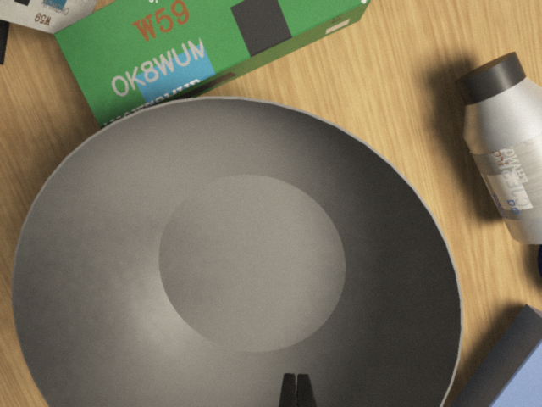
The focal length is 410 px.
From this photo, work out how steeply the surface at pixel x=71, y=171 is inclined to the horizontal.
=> 86 degrees
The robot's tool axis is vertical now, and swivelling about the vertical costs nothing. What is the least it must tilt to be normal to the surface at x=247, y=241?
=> 0 degrees
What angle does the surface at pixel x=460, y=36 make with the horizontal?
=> 0 degrees
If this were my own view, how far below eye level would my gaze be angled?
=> 76 degrees
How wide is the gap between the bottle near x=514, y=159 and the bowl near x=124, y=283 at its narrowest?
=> 1.9 inches
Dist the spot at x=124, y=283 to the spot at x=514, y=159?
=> 9.2 inches
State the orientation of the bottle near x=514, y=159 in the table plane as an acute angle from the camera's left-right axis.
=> 60 degrees
